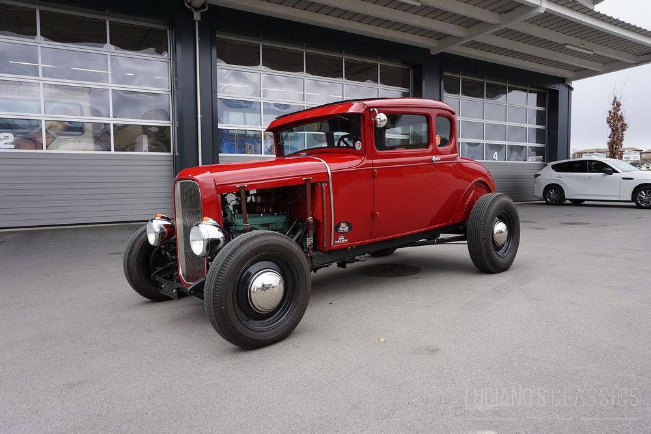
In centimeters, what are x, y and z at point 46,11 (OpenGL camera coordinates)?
(-622, 459, -914)

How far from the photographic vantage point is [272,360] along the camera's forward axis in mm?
2807

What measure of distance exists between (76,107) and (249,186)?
8302 mm

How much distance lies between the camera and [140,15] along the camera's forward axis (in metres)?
9.59

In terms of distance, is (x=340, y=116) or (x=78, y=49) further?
(x=78, y=49)

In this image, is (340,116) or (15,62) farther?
(15,62)

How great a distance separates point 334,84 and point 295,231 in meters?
9.61

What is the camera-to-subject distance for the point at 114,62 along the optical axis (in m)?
9.84

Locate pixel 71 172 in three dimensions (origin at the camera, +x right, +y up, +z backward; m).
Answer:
(-5.82, 1.03, -9.41)

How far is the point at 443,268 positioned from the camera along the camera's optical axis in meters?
5.48

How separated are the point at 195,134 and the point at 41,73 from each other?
11.5 ft

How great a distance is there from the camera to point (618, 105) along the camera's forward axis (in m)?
24.5

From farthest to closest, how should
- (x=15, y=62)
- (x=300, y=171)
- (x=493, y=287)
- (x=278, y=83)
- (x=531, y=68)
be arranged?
1. (x=531, y=68)
2. (x=278, y=83)
3. (x=15, y=62)
4. (x=493, y=287)
5. (x=300, y=171)

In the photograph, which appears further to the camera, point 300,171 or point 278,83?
point 278,83

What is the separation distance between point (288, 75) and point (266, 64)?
0.69 m

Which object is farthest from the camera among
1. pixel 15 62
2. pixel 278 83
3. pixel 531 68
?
pixel 531 68

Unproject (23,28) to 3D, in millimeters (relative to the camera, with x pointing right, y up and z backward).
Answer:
(-6651, 4152, -9016)

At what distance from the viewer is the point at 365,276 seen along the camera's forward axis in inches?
203

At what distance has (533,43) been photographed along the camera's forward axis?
14250 mm

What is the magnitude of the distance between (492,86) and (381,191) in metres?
14.4

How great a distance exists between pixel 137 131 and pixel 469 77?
11.9 metres

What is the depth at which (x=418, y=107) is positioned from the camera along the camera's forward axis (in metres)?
4.59

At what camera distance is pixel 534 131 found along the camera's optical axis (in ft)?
59.0
